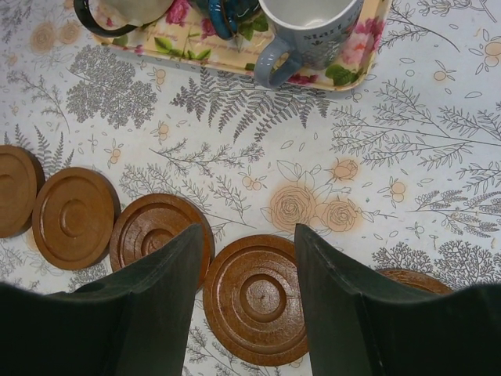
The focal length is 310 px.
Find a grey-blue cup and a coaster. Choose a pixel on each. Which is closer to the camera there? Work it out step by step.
Grey-blue cup: at (310, 29), depth ≈ 18.9 cm
Coaster: at (77, 207), depth ≈ 32.9 cm
Compare the depths: 18.9 < 32.9
Closer: grey-blue cup
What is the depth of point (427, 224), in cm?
24.2
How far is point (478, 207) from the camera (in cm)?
23.3
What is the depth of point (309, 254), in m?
0.109
